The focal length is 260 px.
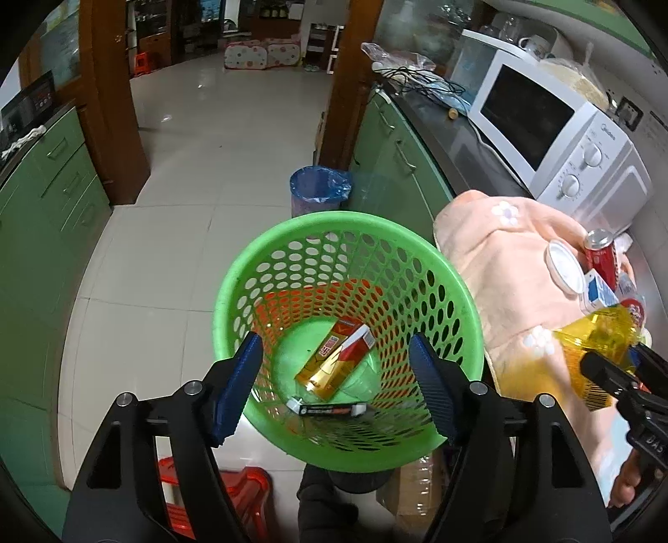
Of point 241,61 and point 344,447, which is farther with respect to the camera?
point 241,61

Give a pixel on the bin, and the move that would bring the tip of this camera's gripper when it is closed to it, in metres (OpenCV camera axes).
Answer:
(319,190), offset (-0.078, -0.407, 1.030)

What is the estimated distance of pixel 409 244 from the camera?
0.977ft

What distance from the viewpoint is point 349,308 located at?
0.427 meters

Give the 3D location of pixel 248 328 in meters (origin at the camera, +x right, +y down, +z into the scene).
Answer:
(-0.097, 0.064, 0.265)

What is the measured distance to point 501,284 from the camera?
0.876 feet

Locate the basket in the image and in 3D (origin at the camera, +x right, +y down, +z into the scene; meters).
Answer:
(350, 267), at (0.020, -0.003, 0.353)

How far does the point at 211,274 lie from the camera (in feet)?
3.301

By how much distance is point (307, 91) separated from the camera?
2.320 metres

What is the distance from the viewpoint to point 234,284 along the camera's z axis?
0.724 feet

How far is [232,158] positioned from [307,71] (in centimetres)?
259.9

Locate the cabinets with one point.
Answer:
(54, 175)

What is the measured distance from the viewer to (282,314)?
0.379m

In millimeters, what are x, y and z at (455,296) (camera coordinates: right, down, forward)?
(137, 31, 273)

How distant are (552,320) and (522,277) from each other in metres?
0.070

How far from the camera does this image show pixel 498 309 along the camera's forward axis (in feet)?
0.869

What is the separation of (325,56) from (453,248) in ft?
13.426

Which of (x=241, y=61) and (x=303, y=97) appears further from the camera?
(x=241, y=61)

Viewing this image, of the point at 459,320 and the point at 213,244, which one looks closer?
the point at 459,320

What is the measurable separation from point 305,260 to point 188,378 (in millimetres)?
786
